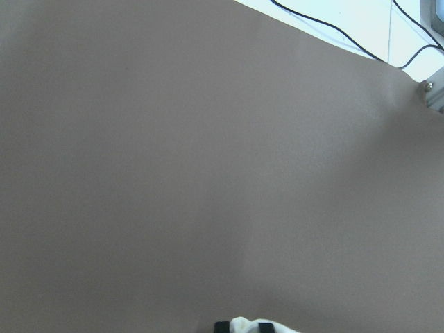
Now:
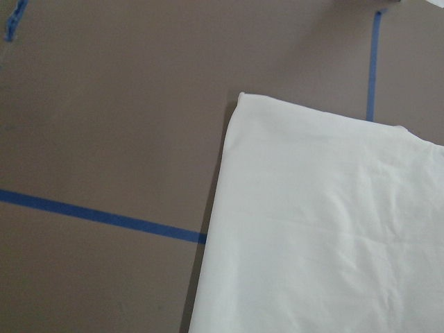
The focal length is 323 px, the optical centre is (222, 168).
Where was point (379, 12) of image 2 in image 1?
out of view
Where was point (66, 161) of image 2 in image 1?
out of view
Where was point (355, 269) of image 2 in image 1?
out of view
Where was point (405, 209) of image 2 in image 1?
out of view
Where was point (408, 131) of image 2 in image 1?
out of view
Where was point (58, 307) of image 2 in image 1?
out of view
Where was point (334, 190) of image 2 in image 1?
out of view
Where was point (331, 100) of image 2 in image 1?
[391, 309]
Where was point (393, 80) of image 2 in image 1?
out of view
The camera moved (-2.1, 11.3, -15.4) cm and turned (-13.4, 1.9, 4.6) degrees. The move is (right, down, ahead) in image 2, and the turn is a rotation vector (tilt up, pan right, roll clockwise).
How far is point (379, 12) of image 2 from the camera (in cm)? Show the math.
Same point in image 1: out of view, so can't triangulate
Depth ≈ 43.5 cm
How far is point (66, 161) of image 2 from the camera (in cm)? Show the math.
Same point in image 1: out of view, so can't triangulate
Depth ≈ 29.1 cm
